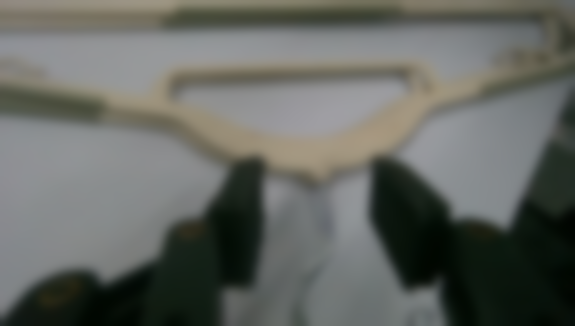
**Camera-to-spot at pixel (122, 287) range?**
About 2.5 inches

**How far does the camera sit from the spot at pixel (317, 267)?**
About 4.8 inches

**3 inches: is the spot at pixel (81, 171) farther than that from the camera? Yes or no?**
Yes

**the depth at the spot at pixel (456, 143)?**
About 6.3 inches

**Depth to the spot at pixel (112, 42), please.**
About 7.1 inches

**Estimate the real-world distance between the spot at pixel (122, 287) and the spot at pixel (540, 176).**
About 48.2 inches

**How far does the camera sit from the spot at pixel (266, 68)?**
About 6.7 inches

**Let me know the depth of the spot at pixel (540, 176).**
About 37.2 inches

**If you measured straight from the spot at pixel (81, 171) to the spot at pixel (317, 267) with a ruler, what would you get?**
About 4.6 inches

